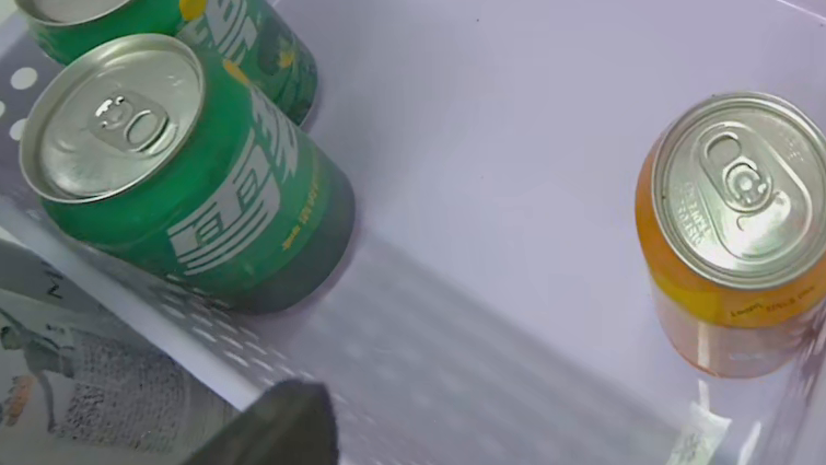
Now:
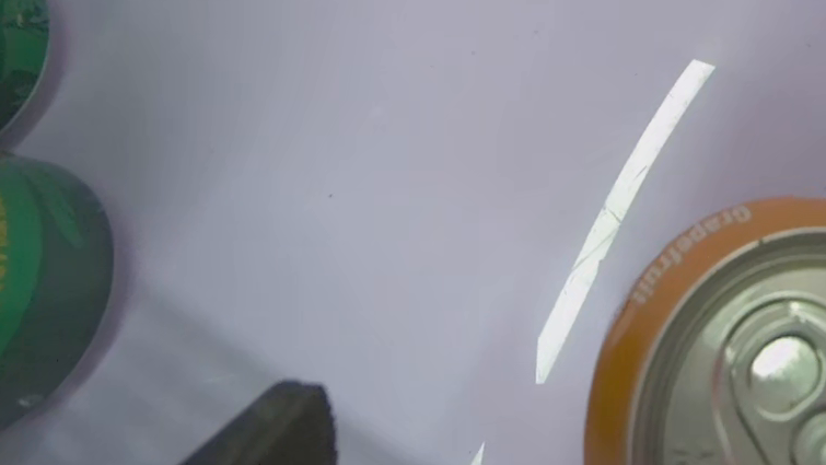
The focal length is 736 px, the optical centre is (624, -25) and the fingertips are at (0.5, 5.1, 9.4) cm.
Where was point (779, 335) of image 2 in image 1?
[721, 137]
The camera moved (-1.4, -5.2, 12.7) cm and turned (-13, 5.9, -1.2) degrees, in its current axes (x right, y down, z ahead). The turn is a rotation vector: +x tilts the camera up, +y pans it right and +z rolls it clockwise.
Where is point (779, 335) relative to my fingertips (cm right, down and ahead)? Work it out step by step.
In image 1: (721, 137)
Lens distortion: small
Without the rotation = (721, 137) rotated by (13, -5.9, 1.2) degrees = (641, -32)
Parallax in y = -32 − 335 = -367 px
Pixels from centre = -32 − (-25) = -7 px
Depth = (focal length × move down − pixels from centre × move ahead) ÷ parallax = (736 × (-5.2) − (-7) × 12.7) ÷ (-367) = (-3827.2 − (-88.9)) ÷ (-367) = -3738.3 ÷ (-367) = 10.2 cm
Right of the camera ≈ 2.1 cm
Down from the camera ≈ 4.6 cm
Offset = (right, down, depth) − fingertips = (2.1, 4.6, 10.2) − (0.5, 5.1, 9.4) = (1.6, -0.5, 0.8) cm
If I closed now, would that point be between the fingertips? maybe
